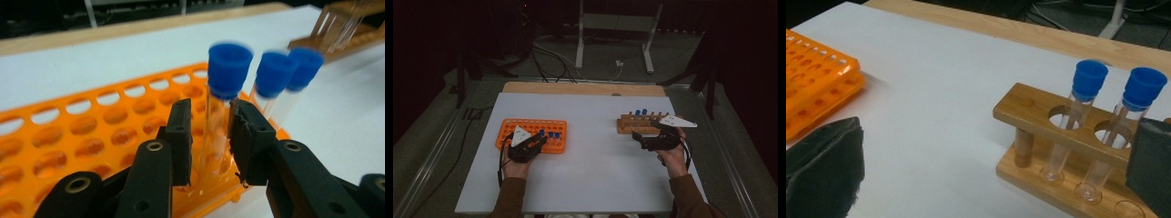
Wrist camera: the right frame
how far past the wooden rack located at [1051, 169] is point [1051, 6], depth-wise
No need to be exact.
Answer: 66 inches
Point [882, 166] is how far from the camera? No need to be exact.
Answer: 11 inches
How distant is the wooden rack located at [1051, 169] from point [1051, 6]? No need to be exact.
Answer: 75 inches
Which is nearer to the camera, would you say: point [1016, 151] or point [1160, 23]?
Answer: point [1016, 151]
how far between point [1135, 198] and point [1016, 151]
No need to be exact.
Answer: 4 inches
What's the spatial distance between point [1160, 23] and point [882, 166]? No need to be exact.
Answer: 72 inches
What's the distance from my viewpoint to point [1141, 73]? No need to be exact.
Answer: 6 inches
Judging by depth only, is point [1135, 198] nearer to the viewer than point [1005, 14]? True or false?
Answer: true
